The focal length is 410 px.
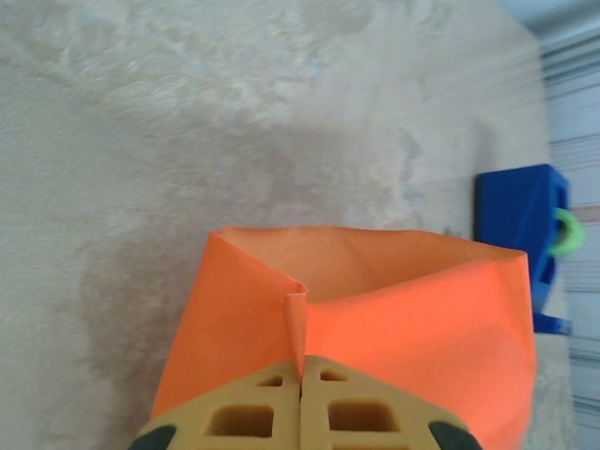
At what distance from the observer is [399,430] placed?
62mm

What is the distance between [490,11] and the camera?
468 mm

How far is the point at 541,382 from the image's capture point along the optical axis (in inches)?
19.03

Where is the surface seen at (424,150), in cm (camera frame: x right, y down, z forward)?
(10.3, -6.2, 33.7)

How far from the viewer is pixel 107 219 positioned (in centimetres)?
16.2

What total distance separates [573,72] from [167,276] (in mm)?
714

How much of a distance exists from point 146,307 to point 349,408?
0.12 meters

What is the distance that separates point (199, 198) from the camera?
19.1cm

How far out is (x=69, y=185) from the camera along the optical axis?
153mm

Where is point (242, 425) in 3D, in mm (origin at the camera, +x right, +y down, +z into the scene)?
(-10, 36, 72)

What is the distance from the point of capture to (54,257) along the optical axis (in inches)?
5.82

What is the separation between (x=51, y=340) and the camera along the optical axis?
0.475ft

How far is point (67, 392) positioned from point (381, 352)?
115 mm

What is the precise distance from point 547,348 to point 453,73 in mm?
363

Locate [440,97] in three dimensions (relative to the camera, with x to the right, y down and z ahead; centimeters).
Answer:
(12.6, -11.5, 36.5)

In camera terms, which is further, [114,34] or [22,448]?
[114,34]

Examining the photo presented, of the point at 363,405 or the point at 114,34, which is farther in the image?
the point at 114,34

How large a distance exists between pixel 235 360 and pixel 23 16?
146 millimetres

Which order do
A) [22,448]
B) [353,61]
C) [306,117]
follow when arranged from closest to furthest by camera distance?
[22,448]
[306,117]
[353,61]

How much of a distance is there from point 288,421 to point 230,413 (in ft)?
0.04

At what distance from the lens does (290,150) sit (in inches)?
9.20

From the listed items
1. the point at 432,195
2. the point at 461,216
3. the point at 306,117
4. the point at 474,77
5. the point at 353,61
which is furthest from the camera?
the point at 474,77

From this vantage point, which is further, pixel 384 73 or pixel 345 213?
pixel 384 73
